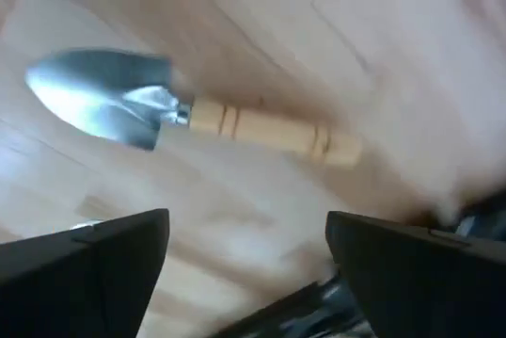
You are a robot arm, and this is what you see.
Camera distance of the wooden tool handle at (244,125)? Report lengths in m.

0.17 meters.

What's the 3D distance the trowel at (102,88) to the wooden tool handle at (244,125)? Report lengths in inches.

3 inches.

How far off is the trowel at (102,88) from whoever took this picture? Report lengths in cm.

16 centimeters.

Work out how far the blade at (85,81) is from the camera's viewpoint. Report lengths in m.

0.16 meters.

